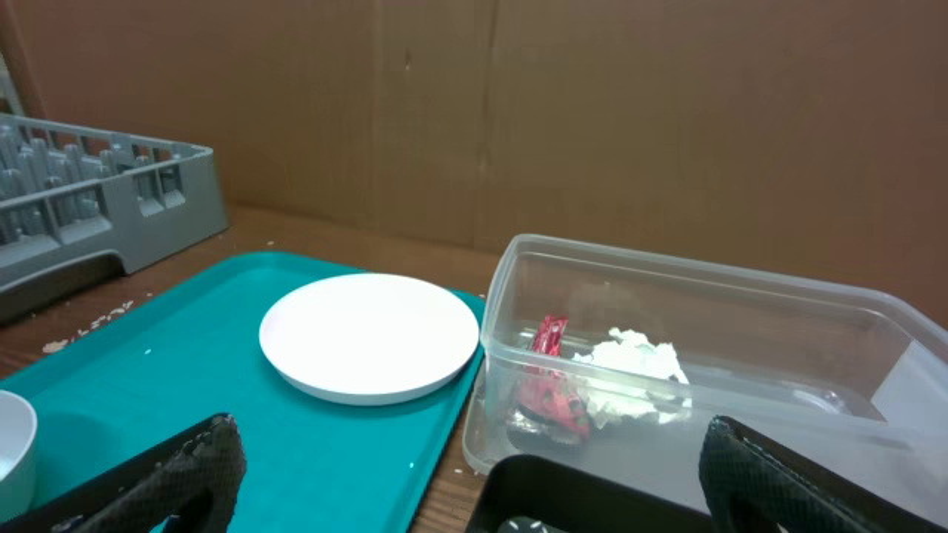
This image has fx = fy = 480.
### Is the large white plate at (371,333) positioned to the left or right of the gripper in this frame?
left

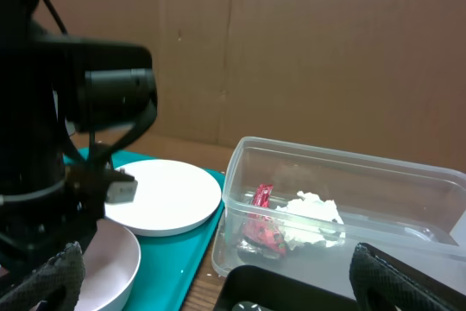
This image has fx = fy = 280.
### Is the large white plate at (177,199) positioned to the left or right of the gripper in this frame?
left

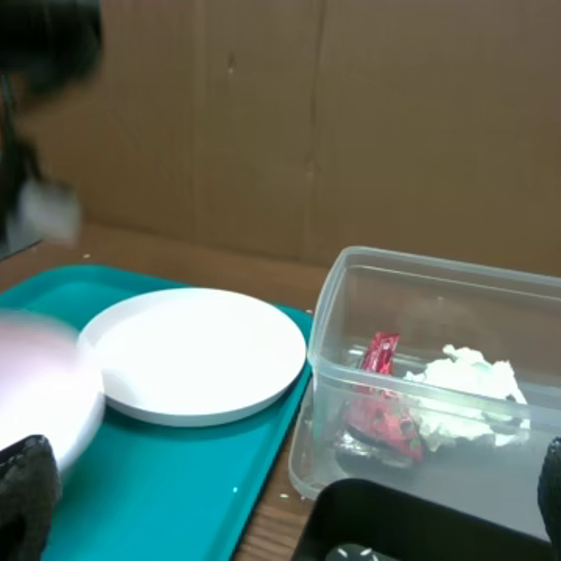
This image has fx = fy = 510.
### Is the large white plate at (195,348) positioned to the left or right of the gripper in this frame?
left

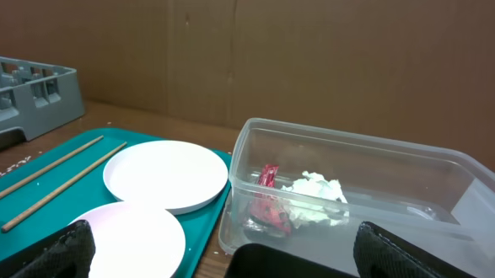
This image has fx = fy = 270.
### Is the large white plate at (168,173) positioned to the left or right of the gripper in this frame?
left

